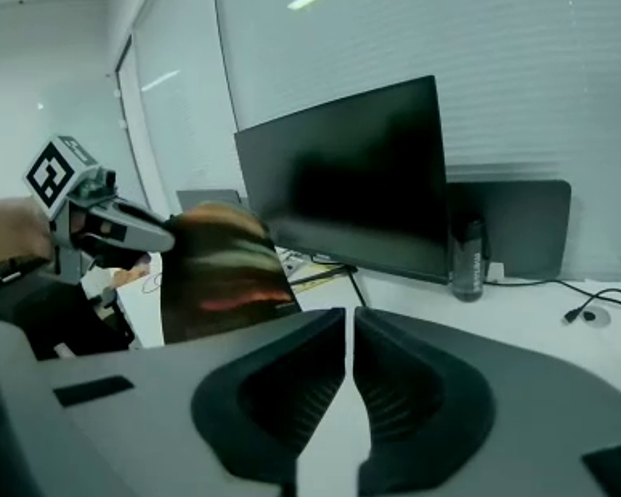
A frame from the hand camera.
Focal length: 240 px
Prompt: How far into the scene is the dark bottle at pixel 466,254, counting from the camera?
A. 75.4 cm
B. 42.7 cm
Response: B.

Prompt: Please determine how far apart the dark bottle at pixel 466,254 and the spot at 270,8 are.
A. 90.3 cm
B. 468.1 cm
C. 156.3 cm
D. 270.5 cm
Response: A.

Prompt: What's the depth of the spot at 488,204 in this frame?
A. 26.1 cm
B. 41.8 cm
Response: B.

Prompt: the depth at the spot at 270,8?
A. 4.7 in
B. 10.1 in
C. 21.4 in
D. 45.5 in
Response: C.

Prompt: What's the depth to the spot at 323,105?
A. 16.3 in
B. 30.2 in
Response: A.

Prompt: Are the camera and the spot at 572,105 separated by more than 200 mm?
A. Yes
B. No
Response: A.

